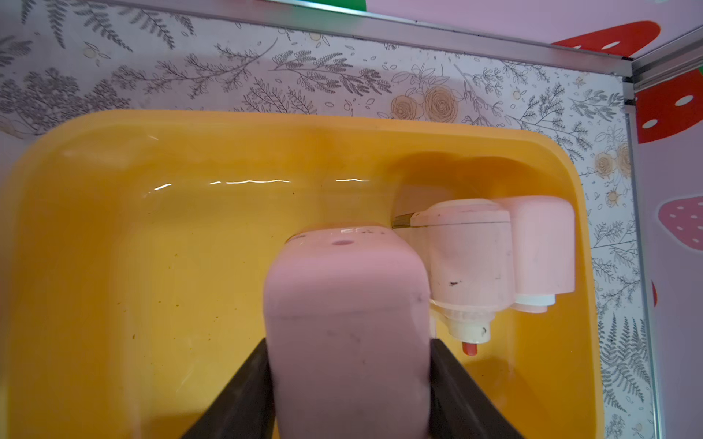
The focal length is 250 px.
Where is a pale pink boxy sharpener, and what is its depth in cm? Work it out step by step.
Position in the image: (348, 285)
Endpoints: (266, 333), (429, 332)
Apparent size = √((429 - 266)² + (333 - 332)²) = 163 px
Real size ≈ 5.0 cm
Distance = focal length × real size / apparent size = 250 × 5.0 / 163 = 7.7 cm
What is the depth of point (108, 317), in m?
0.165
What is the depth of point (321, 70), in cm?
22.6
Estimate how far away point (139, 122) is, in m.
0.129
